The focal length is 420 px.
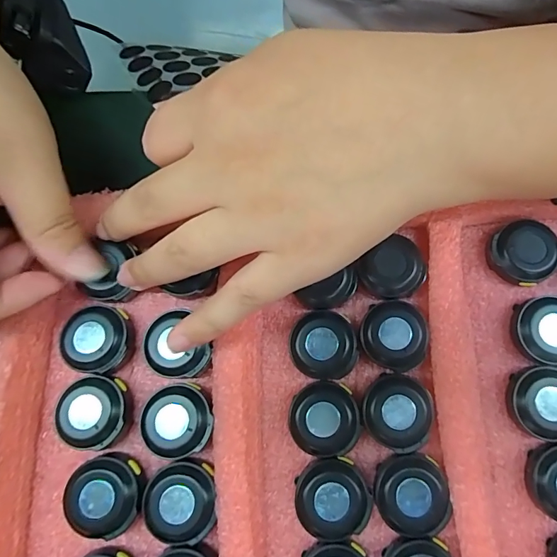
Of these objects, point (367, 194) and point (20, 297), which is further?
point (20, 297)

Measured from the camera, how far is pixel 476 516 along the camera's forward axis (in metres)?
0.16

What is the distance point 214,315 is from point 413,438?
3.74 inches

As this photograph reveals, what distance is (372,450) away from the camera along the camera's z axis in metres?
0.18

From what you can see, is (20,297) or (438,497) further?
(20,297)

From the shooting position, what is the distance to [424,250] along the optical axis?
0.18m

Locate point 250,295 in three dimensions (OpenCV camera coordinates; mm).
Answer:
(-9, 6, 159)

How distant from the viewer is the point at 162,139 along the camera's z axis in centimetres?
16.3

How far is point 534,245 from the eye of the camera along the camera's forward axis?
0.17 m

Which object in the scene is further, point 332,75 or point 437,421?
point 437,421

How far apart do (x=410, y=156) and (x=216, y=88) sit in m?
0.07

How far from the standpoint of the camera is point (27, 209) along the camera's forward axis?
7.05 inches

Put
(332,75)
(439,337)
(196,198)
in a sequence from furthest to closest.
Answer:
(439,337), (196,198), (332,75)

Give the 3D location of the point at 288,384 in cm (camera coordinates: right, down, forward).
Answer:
(0.7, 4.7, 19.2)

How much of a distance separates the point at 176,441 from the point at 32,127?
0.14 metres

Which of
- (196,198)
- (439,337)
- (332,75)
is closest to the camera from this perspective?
(332,75)

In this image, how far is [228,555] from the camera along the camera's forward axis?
0.17 m

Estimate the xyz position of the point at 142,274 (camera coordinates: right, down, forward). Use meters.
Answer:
(-0.055, -0.002, 0.185)

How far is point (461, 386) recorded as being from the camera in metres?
0.17

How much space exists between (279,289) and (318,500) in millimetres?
86

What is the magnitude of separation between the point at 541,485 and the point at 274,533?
0.360 ft

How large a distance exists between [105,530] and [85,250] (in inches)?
4.45

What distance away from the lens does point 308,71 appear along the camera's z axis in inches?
5.34
